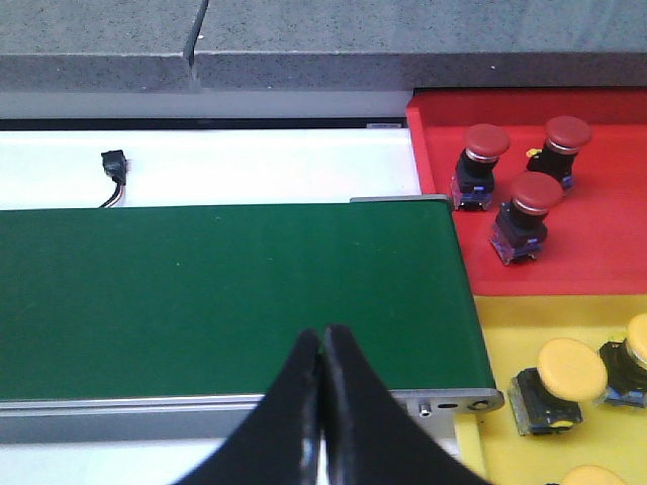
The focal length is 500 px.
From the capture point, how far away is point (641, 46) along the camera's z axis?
1.536 ft

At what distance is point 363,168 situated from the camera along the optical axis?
50.6 centimetres

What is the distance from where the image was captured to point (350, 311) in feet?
1.05

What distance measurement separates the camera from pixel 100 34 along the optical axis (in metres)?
0.49

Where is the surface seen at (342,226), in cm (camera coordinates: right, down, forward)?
(1.6, -0.3, 36.6)

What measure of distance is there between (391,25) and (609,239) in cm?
28.4

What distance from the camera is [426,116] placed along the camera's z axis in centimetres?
52.8

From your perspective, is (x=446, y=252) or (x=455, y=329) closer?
(x=455, y=329)

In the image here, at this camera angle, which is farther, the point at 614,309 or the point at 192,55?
the point at 192,55

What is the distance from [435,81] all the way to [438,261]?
22.2 cm

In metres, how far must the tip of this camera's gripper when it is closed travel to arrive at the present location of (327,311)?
0.21

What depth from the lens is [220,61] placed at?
18.62 inches

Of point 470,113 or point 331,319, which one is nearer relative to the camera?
point 331,319

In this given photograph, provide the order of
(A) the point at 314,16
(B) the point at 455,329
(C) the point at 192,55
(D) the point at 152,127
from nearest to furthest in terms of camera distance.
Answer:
(B) the point at 455,329 < (C) the point at 192,55 < (A) the point at 314,16 < (D) the point at 152,127

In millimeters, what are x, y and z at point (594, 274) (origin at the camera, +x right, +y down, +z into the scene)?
(227, 36, 415)

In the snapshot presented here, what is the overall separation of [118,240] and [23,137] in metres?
0.27

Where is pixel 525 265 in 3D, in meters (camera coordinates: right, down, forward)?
(0.173, 0.029, 0.422)

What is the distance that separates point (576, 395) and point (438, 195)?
16.6cm

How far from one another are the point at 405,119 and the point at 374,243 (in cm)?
23.4

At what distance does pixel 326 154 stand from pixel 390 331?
0.26 meters

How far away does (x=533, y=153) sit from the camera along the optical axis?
0.46m

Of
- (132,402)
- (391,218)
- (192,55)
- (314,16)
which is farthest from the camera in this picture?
(314,16)

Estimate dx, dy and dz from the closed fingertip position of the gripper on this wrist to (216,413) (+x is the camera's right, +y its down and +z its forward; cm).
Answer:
(-6.4, 7.7, 18.1)

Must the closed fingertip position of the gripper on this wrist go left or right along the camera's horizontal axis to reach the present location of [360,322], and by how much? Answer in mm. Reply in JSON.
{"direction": "right", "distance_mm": 23}

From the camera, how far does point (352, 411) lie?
7.8 centimetres

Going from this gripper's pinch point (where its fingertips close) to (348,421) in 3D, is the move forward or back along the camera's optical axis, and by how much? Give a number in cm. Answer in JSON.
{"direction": "back", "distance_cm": 4.1}

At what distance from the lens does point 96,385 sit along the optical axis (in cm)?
29.3
